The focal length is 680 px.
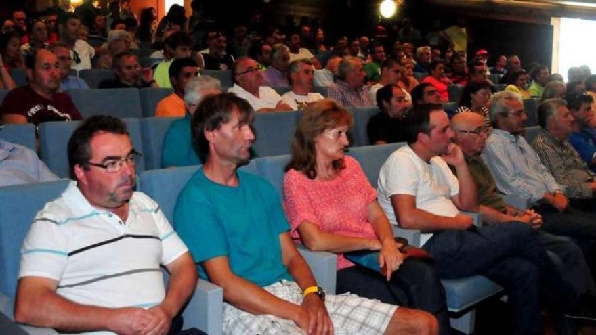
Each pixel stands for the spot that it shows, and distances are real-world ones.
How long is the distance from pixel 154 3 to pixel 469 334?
9929 mm

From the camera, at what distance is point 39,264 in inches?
64.6

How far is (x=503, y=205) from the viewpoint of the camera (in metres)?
3.37

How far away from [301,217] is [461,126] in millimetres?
1245

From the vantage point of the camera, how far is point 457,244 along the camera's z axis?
8.84 feet

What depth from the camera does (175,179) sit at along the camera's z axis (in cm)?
229

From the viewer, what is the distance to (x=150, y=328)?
1.71 m

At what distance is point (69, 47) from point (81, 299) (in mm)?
4677

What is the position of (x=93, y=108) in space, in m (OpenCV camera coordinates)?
(-1.24, -0.36, 4.12)

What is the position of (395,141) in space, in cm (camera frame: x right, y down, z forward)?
(60, -16, 418)

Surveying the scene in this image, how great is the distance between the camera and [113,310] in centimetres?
169

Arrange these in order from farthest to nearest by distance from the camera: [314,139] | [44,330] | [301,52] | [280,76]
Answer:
[301,52], [280,76], [314,139], [44,330]

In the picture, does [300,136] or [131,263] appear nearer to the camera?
[131,263]

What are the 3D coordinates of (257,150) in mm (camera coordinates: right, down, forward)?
(-218, -90, 3625)

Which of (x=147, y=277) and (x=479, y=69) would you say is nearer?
(x=147, y=277)

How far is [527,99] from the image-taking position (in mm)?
5957

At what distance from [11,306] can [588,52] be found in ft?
31.8

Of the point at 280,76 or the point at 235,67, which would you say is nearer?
the point at 235,67

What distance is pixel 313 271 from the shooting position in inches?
91.0

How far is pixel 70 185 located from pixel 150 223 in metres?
0.24

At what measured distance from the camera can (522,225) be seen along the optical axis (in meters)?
2.82

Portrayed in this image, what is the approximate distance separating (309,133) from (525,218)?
1.31 metres

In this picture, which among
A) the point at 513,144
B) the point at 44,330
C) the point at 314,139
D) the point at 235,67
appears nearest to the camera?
the point at 44,330
